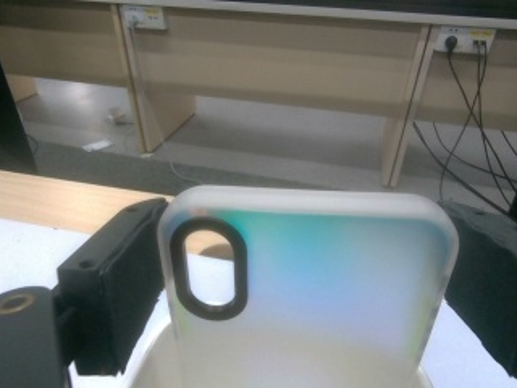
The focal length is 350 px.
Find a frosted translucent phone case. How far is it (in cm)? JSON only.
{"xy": [346, 262], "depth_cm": 7.7}
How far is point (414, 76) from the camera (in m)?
1.302
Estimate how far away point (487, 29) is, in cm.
115.0
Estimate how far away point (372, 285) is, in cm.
8.0
